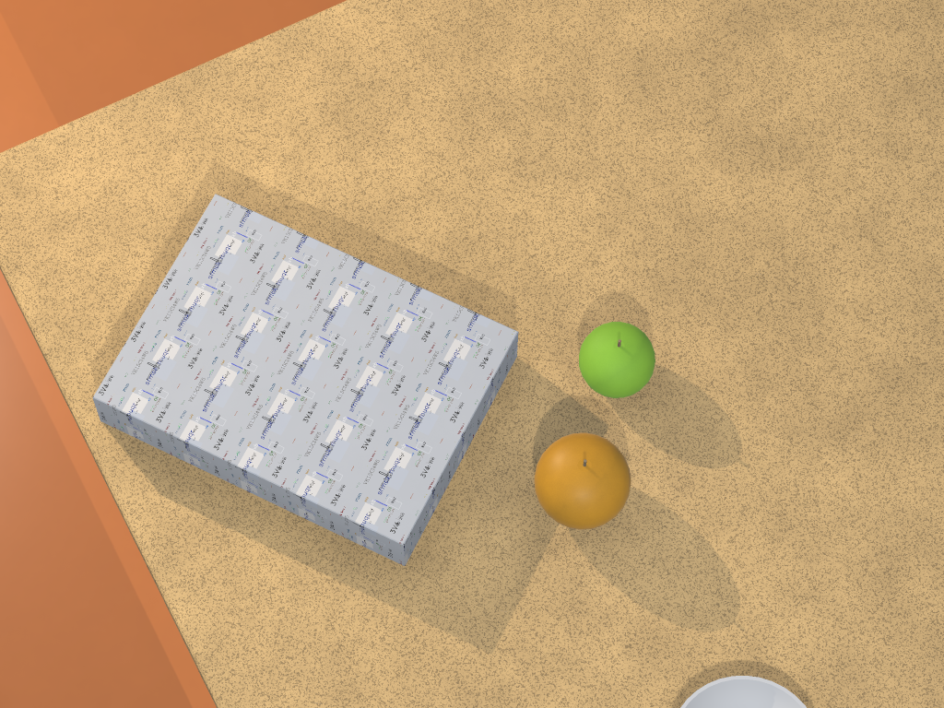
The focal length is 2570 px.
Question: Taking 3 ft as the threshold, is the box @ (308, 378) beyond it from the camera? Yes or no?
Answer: yes

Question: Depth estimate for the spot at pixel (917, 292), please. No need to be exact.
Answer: 7 ft

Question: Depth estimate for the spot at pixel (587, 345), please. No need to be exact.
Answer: 7 ft

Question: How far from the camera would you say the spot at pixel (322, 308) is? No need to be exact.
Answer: 7 ft

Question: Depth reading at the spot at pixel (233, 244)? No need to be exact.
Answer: 7 ft

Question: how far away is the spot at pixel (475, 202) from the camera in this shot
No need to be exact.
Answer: 7 ft

